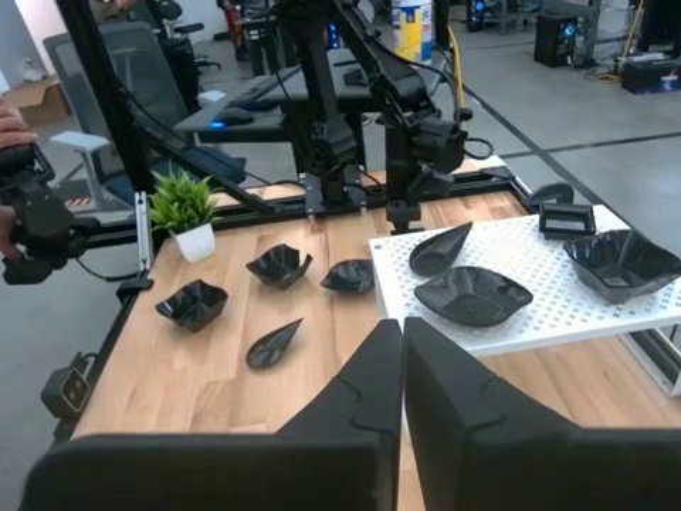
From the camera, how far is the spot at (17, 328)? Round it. I'd say 2.11 m.
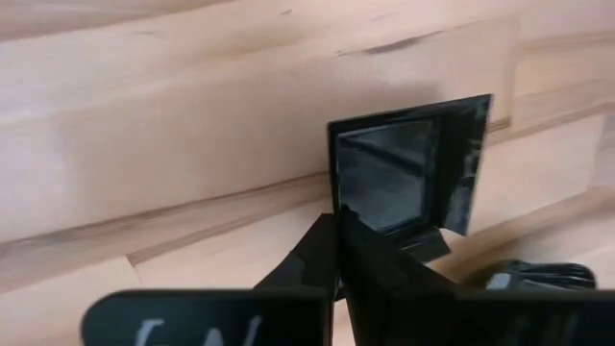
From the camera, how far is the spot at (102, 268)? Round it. I'd say 0.10 m.
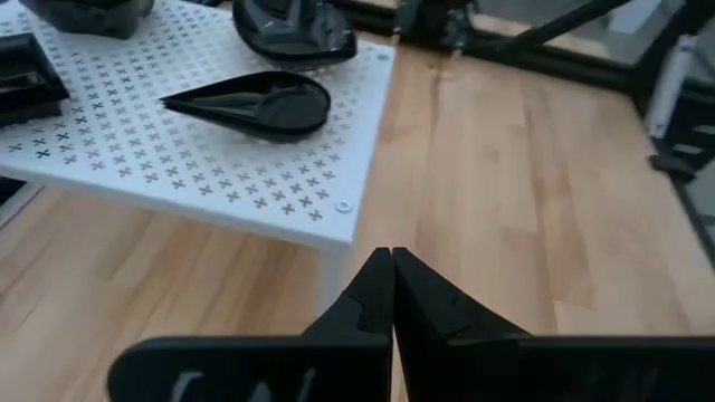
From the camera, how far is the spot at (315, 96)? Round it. I'd say 0.24 m.
